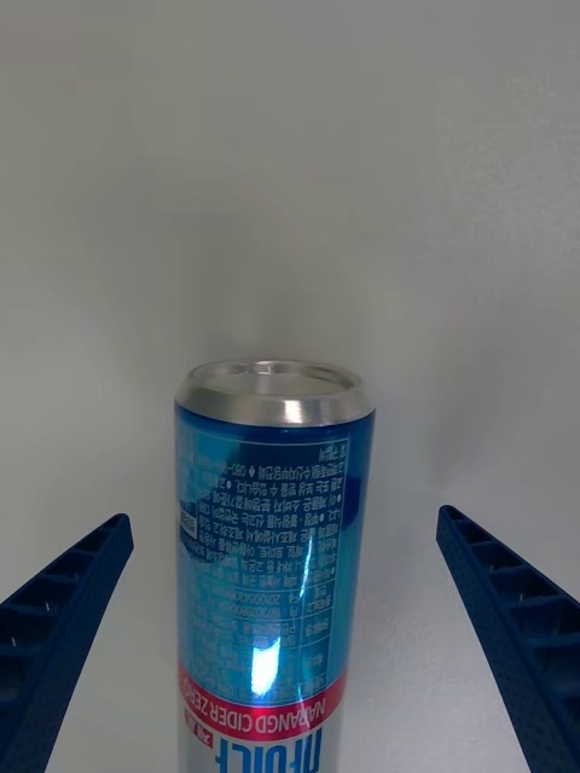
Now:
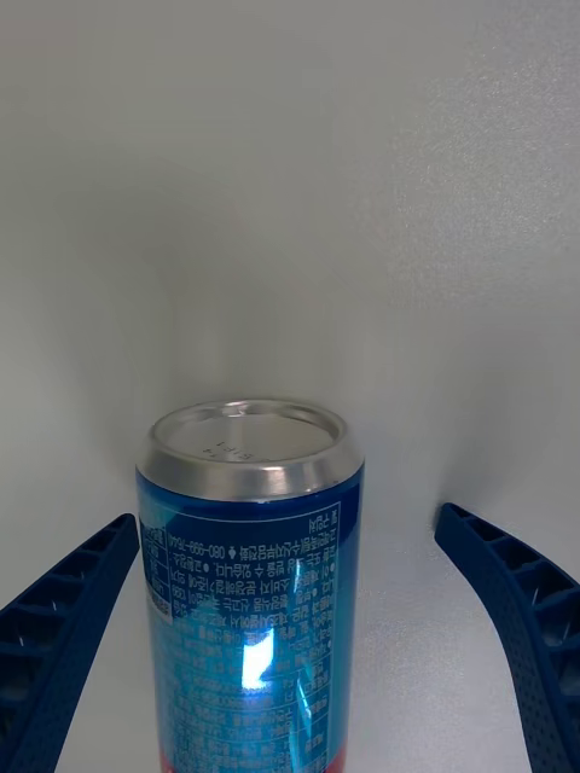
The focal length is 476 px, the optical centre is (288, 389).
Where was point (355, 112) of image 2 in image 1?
[386, 105]
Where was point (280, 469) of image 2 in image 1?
[298, 402]
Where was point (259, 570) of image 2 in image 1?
[274, 489]
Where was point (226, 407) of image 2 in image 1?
[256, 365]
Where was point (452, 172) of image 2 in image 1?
[471, 159]
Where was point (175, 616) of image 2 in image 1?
[200, 530]
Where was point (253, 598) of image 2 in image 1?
[267, 515]
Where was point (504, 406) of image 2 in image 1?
[510, 378]
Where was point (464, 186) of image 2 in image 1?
[481, 173]
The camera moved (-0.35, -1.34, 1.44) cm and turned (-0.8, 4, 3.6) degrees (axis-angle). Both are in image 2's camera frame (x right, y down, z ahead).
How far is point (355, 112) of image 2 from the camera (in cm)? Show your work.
Match in image 1: (386, 105)
Lens distortion: small
Without the rotation = (386, 105) rotated by (0.8, -4, -3.6) degrees = (334, 94)
Shift in x = 334 - 355 = -21 px
Pixels from centre = 334 - 288 = 46 px
Depth = (focal length * move right - pixels from centre * move ahead) / shift = (476 * (-0.35) - 46 * 1.44) / (-21) = (-166.6 - 66.24) / (-21) = -232.84 / (-21) = 11.1 cm
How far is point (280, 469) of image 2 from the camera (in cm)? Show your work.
Match in image 1: (298, 402)
Lens distortion: small
Without the rotation = (298, 402) rotated by (0.8, -4, -3.6) degrees = (265, 396)
Shift in y = 396 - 469 = -73 px
Pixels from centre = 396 - 389 = 7 px
Depth = (focal length * move down - pixels from centre * move ahead) / shift = (476 * (-1.34) - 7 * 1.44) / (-73) = (-637.84 - 10.08) / (-73) = -647.92 / (-73) = 8.9 cm
